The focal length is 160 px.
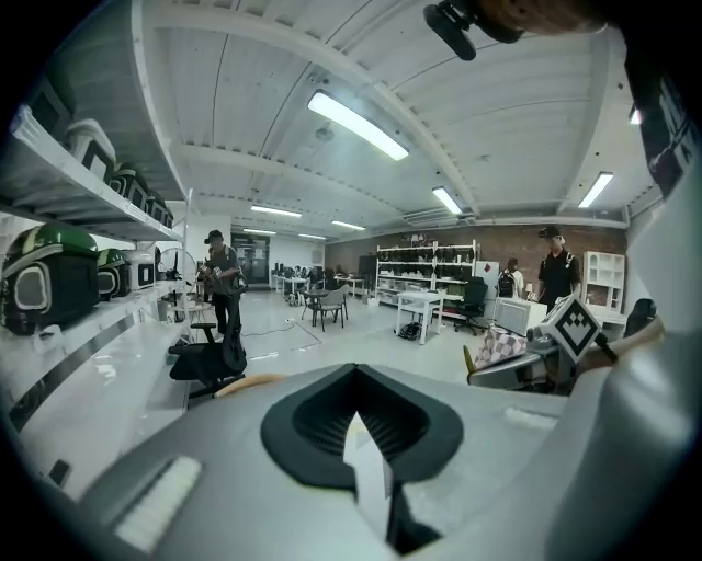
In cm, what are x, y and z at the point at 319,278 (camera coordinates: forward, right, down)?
(524.3, -101.8, -7.5)

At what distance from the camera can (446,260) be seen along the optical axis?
3.737 meters

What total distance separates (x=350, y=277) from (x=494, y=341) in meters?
4.748

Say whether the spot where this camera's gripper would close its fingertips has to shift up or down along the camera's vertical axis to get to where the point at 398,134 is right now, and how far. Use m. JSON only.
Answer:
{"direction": "up", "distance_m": 1.841}

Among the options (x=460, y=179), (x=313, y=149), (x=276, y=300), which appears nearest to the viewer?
(x=313, y=149)

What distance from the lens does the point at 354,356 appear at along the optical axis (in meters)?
2.074

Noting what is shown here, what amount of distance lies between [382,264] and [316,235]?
91.65 inches

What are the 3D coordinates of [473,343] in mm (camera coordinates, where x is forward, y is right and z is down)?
(2358, 2071, 1064)

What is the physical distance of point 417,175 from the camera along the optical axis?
8.186 feet

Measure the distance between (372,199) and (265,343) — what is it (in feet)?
11.824

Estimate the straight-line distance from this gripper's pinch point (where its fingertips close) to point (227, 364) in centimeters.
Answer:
125.7

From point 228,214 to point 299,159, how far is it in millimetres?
3403

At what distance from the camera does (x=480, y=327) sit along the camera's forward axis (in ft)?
9.751

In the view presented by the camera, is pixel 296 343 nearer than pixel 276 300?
Yes

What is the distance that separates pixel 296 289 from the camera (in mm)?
4449

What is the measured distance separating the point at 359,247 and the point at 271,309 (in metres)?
3.412

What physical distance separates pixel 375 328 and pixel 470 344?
67.85 inches

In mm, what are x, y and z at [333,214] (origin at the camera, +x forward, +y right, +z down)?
(4755, -526, -2016)

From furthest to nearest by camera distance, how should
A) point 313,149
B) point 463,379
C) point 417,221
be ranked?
point 417,221, point 313,149, point 463,379

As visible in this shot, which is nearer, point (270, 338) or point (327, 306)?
point (270, 338)

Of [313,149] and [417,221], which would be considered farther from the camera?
[417,221]

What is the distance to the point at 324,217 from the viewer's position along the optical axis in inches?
194.14

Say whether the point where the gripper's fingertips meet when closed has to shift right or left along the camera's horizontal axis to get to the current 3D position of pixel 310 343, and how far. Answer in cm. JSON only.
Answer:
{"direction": "left", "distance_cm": 61.6}

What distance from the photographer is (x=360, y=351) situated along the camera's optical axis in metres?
2.228

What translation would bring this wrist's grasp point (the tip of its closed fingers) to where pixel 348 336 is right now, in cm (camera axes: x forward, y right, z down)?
(259.2, -6.4, 88.5)

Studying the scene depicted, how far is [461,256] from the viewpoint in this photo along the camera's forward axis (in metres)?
3.503

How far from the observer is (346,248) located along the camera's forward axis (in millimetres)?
5702
